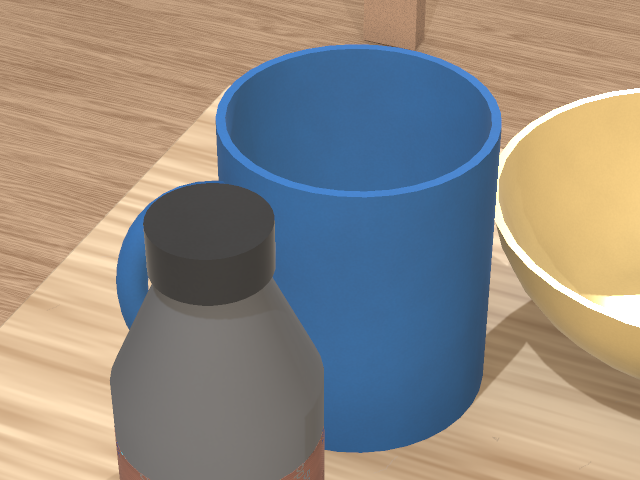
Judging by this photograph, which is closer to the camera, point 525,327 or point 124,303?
point 124,303

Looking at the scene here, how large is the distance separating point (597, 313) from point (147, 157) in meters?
1.765

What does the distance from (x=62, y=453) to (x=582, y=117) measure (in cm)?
22.7

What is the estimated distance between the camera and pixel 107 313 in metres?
0.586

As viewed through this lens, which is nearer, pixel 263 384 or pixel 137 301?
pixel 263 384

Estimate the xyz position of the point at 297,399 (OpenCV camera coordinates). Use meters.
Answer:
(-0.005, 0.038, 0.384)

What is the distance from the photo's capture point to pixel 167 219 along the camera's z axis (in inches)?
14.60

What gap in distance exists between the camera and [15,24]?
2535 millimetres

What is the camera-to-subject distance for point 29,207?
7.014 feet

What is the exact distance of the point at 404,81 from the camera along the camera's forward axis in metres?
0.539

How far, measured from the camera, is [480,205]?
493 mm

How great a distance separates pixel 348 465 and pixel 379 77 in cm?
12.9

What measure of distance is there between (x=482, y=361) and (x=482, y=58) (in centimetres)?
193.4

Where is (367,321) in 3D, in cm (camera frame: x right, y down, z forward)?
(1.4, 2.5, 49.5)

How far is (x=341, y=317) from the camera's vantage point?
1.622 ft

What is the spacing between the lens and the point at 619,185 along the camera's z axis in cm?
61.1

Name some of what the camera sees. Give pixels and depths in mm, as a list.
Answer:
- bottle (216,351): 372 mm

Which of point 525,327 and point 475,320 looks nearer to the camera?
point 475,320
